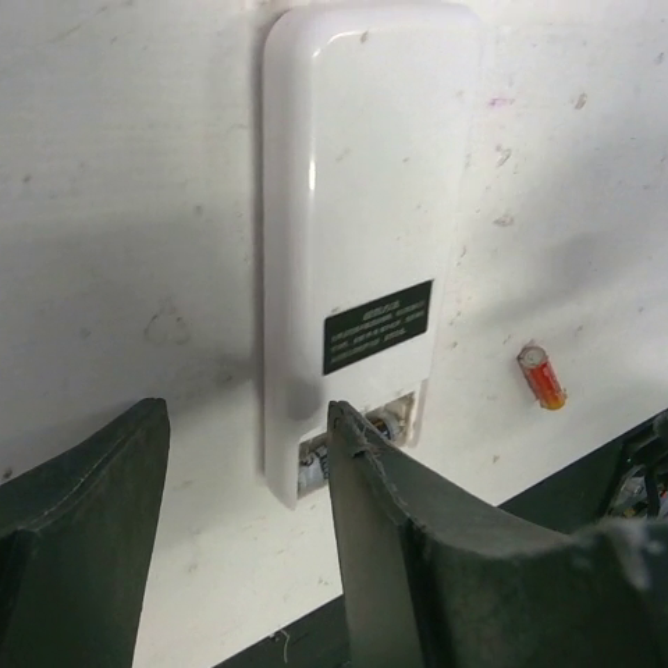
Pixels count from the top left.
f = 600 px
If the red battery at column 532, row 358 and the small black sticker at column 380, row 323 swapped places, which way would the red battery at column 532, row 358 have to move across the image, right or left?
Answer:
left
Would pushing the small black sticker at column 380, row 323 away from the red battery at column 532, row 358 send it rightward in this image?
Answer:
no
If a photographer sorted just the small black sticker at column 380, row 323 and the red battery at column 532, row 358 into near and far layers, would the red battery at column 532, row 358 go in the background or the foreground?
Answer:
the background
